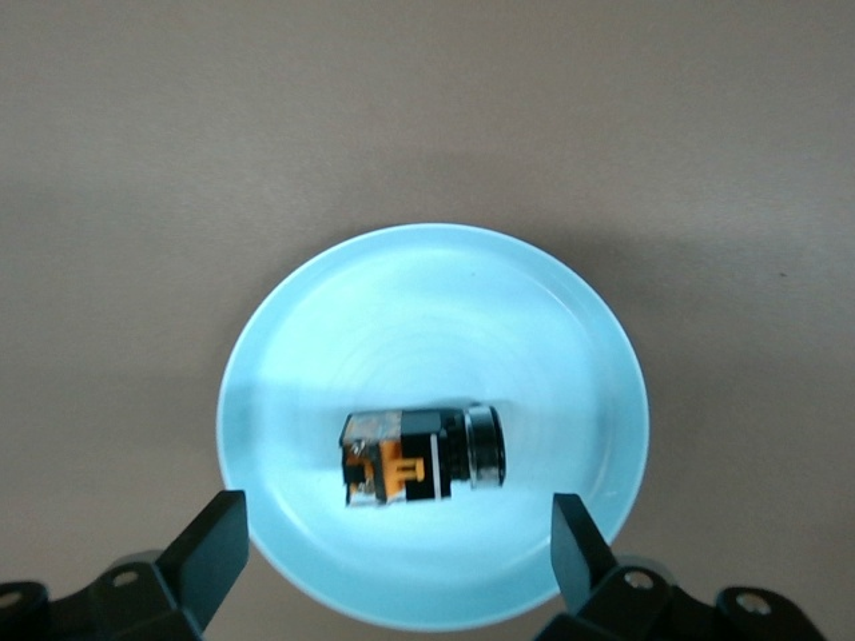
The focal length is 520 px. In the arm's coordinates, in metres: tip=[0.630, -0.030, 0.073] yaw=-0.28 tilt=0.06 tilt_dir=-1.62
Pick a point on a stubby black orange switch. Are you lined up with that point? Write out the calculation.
Stubby black orange switch: pixel (421, 460)
Going straight down, the gripper lands at: (404, 464)
Error right in the image ≈ 0.007 m
Error up in the image ≈ 0.002 m
Image right, in the arm's axes = (cos(yaw), sin(yaw)) = (cos(-0.28), sin(-0.28)) = (0.961, -0.276)
Image up, in the arm's axes = (-sin(yaw), cos(yaw)) = (0.276, 0.961)
Move = error right · image right + error up · image up = 0.007 · (0.961, -0.276) + 0.002 · (0.276, 0.961) = (0.007, 0.000) m
Goal = tip + move = (0.630, -0.030) + (0.007, 0.000) = (0.637, -0.030) m
Distance to move = √(0.007² + 0.000²) = 0.007 m
Lined up (within 0.02 m)? 0.007 < 0.02, so yes
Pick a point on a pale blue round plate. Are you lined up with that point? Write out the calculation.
Pale blue round plate: pixel (294, 361)
Going straight down, the gripper lands at: (404, 464)
Error right in the image ≈ -0.048 m
Error up in the image ≈ 0.038 m
Image right, in the arm's axes = (cos(yaw), sin(yaw)) = (cos(-0.28), sin(-0.28)) = (0.961, -0.276)
Image up, in the arm's axes = (-sin(yaw), cos(yaw)) = (0.276, 0.961)
Move = error right · image right + error up · image up = -0.048 · (0.961, -0.276) + 0.038 · (0.276, 0.961) = (-0.036, 0.050) m
Goal = tip + move = (0.630, -0.030) + (-0.036, 0.050) = (0.594, 0.020) m
Distance to move = √((-0.036)² + 0.050²) = 0.062 m
Lined up (within 0.02 m)? 0.062 ≥ 0.02, so no
